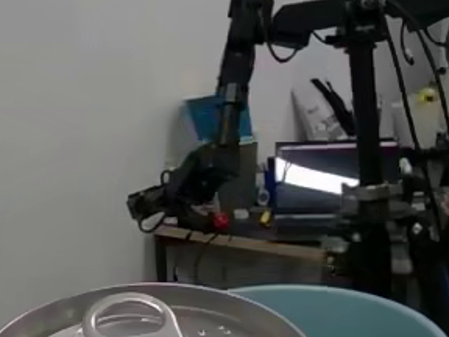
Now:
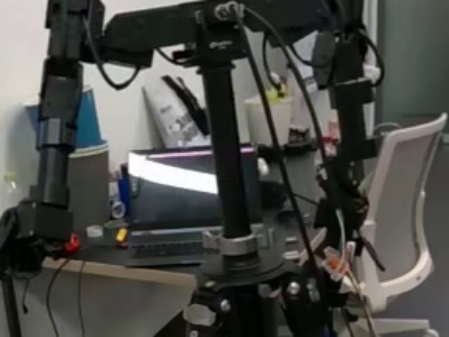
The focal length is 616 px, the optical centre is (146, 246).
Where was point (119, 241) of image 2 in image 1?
[263, 222]
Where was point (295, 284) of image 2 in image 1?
[418, 225]
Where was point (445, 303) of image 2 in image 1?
out of view
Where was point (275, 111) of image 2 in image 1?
[422, 115]
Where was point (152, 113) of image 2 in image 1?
[299, 114]
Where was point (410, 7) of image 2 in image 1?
out of view
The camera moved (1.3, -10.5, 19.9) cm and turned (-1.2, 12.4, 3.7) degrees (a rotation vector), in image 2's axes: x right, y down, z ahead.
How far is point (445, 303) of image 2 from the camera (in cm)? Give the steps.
In image 1: out of view, so can't triangulate
Estimated depth ~ 276.3 cm
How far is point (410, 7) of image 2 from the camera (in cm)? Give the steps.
In image 1: out of view, so can't triangulate
Estimated depth ~ 611.7 cm
